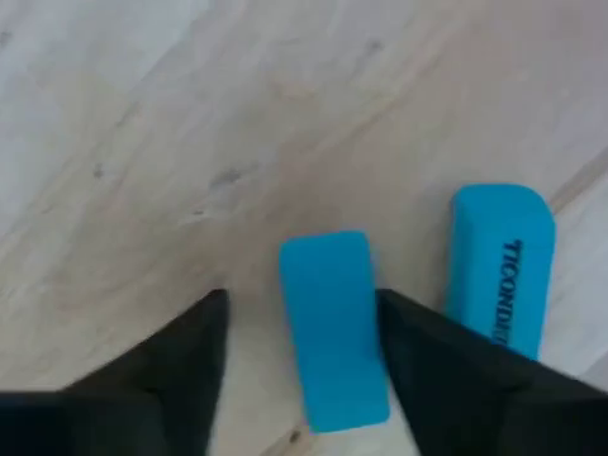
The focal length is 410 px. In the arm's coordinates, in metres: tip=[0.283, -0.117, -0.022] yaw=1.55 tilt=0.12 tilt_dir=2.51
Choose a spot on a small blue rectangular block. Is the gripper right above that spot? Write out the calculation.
Small blue rectangular block: pixel (327, 271)
Going straight down, the gripper lands at: (299, 303)
Offset right in the picture ~ 0.003 m
Offset up in the picture ~ 0.015 m
Picture right, in the arm's axes = (cos(yaw), sin(yaw)) = (cos(1.55), sin(1.55)) = (0.021, 1.000)
Picture up, in the arm's axes = (-sin(yaw), cos(yaw)) = (-1.000, 0.021)
Move = offset right * picture right + offset up * picture up = 0.003 * (0.021, 1.000) + 0.015 * (-1.000, 0.021) = (-0.015, 0.003) m
New position = tip + move = (0.283, -0.117) + (-0.015, 0.003) = (0.268, -0.114) m
Distance to move = sqrt((-0.015)**2 + 0.003**2) = 0.015 m
Lined up (within 0.02 m)? 0.015 < 0.02, so yes
